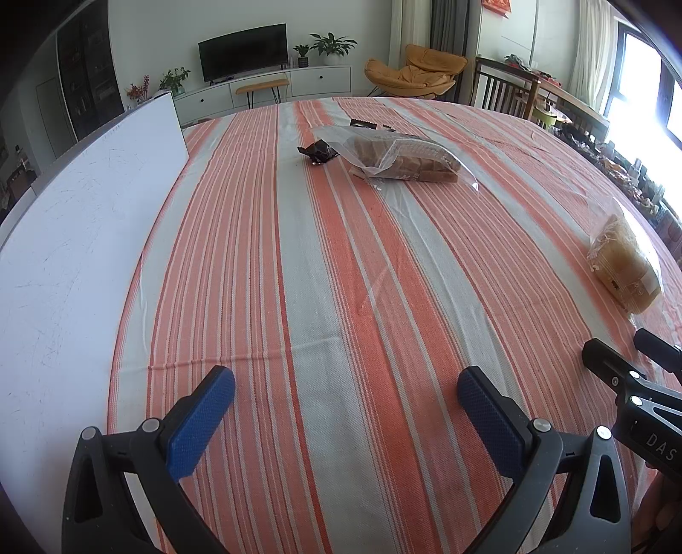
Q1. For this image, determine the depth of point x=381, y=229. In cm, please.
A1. 17cm

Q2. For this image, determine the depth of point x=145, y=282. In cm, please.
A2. 15cm

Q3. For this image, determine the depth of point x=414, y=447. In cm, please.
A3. 10cm

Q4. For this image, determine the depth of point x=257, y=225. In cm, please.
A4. 18cm

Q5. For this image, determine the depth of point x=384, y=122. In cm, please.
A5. 32cm

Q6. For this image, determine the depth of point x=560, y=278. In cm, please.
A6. 15cm

